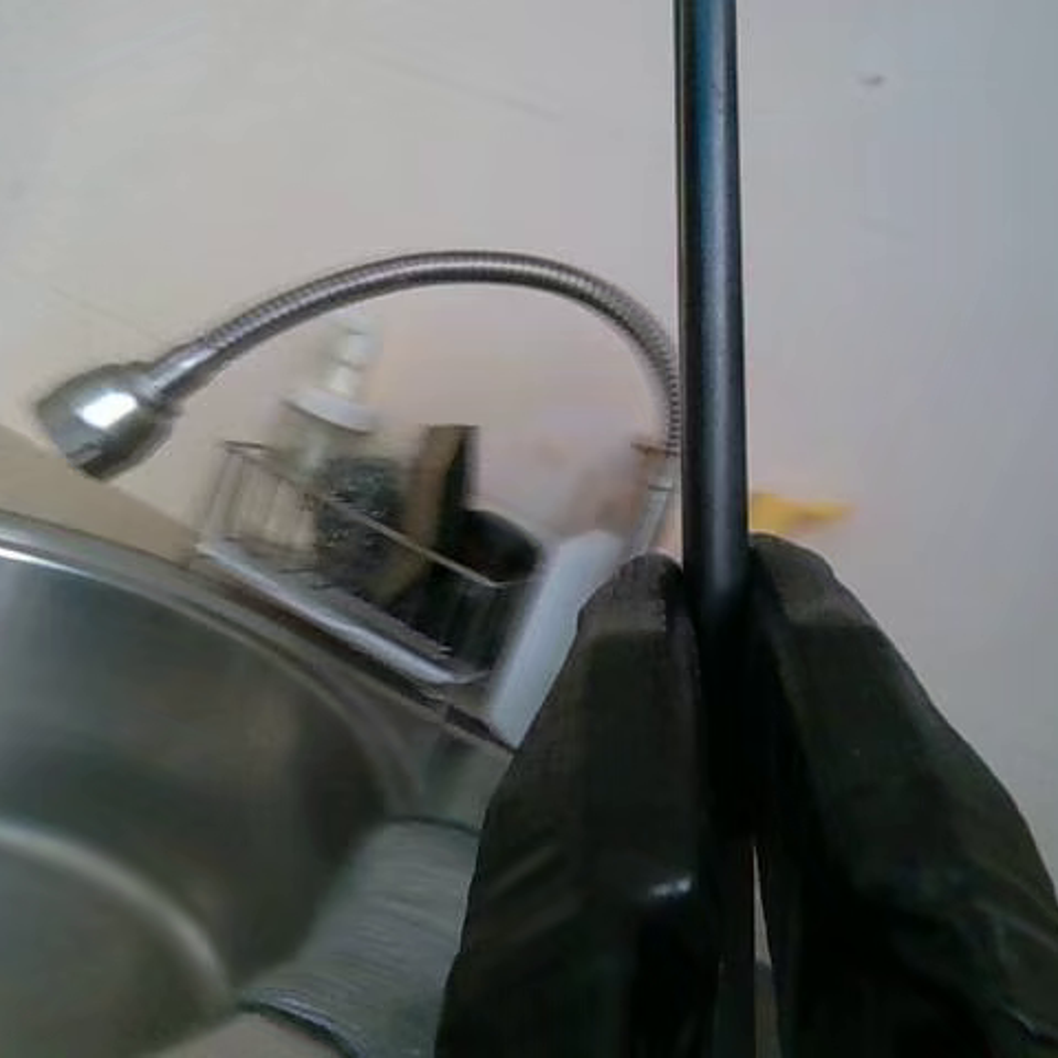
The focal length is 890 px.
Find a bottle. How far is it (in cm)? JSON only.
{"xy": [325, 424], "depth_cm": 55.6}
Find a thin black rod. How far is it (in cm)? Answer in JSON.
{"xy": [710, 93], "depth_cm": 9.5}
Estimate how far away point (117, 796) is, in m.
0.500
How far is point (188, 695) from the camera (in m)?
0.507
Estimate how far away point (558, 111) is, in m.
0.575
